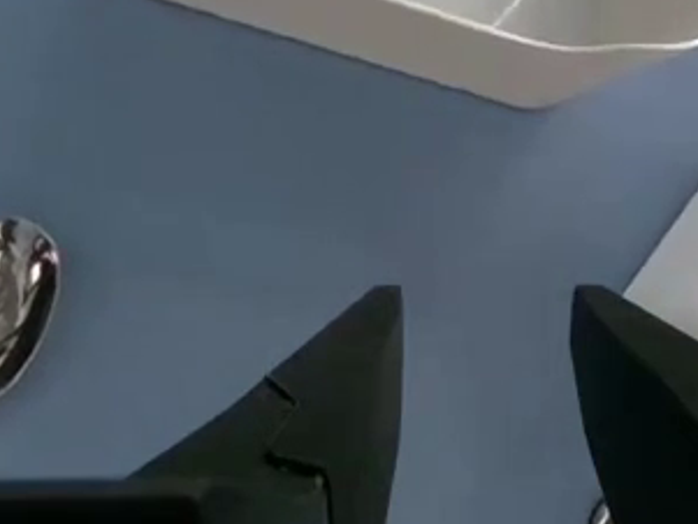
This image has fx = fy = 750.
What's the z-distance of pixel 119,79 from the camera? 24.4 centimeters.
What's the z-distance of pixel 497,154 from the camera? 26.8 centimeters.
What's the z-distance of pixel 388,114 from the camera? 26.1 centimeters.
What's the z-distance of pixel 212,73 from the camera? 25.1 centimeters.
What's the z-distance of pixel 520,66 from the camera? 22.4 centimeters.
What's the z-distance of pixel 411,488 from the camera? 24.7 centimeters.
